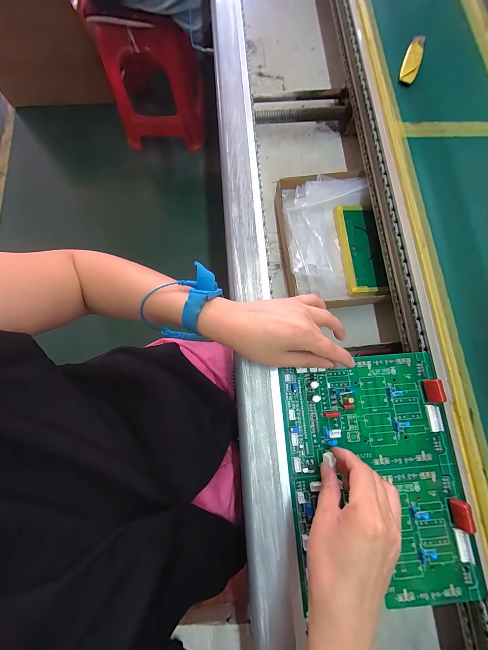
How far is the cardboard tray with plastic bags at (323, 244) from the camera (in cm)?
43.4
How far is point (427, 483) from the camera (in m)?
0.27
